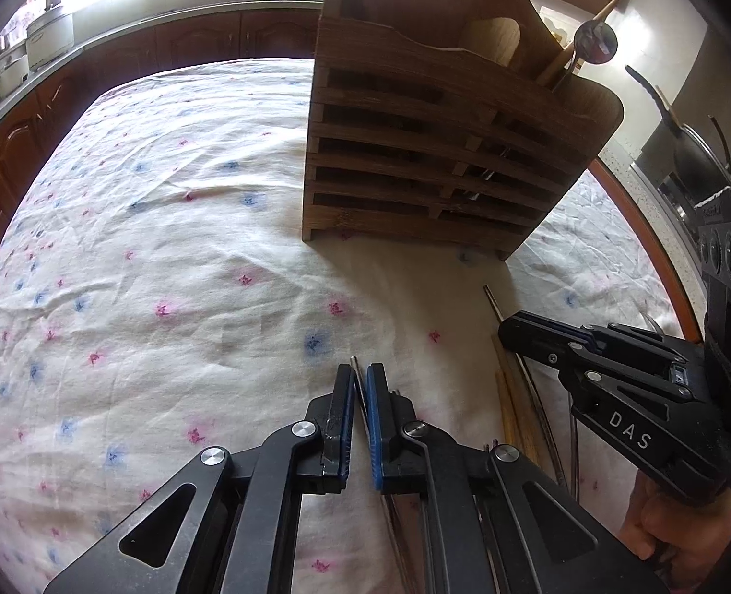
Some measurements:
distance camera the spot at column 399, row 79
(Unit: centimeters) approximately 8.6 cm
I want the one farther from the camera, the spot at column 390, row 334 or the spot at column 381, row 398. the spot at column 390, row 334
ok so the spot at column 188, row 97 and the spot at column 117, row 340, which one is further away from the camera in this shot the spot at column 188, row 97
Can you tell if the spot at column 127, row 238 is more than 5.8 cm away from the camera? yes
